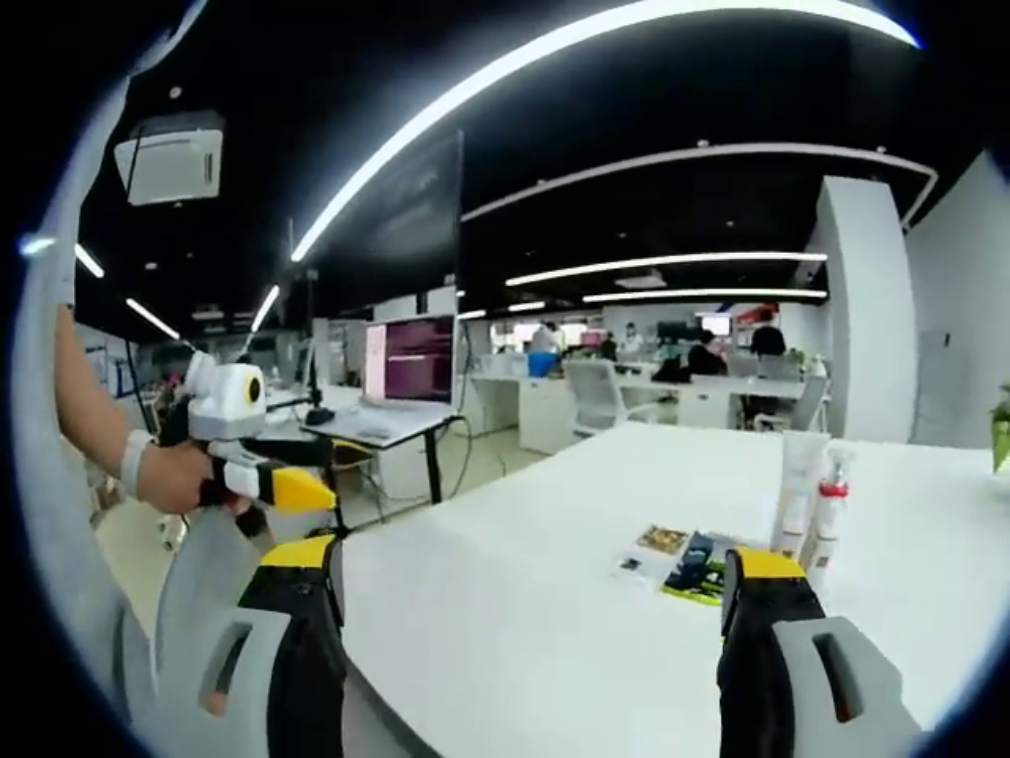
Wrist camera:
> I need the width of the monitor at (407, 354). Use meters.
0.204 m
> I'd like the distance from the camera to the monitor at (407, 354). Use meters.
0.821 m
